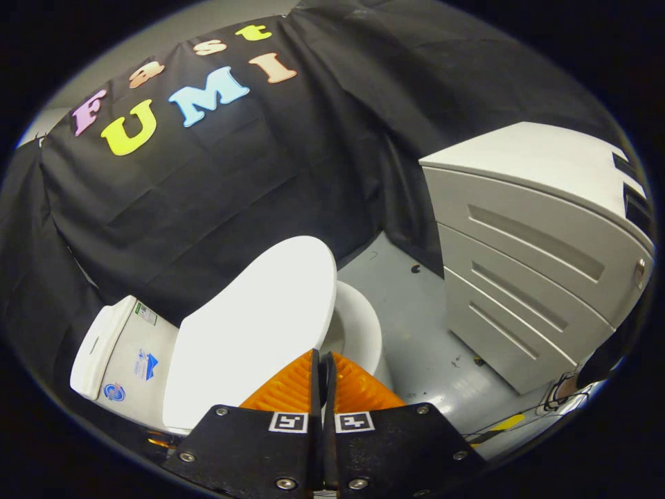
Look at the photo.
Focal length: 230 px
the floor at (417, 326) distance to camera = 610 millimeters.
the point at (316, 123) depth (from camera) = 883 millimeters.
the point at (138, 326) z distance from camera = 312 millimeters.
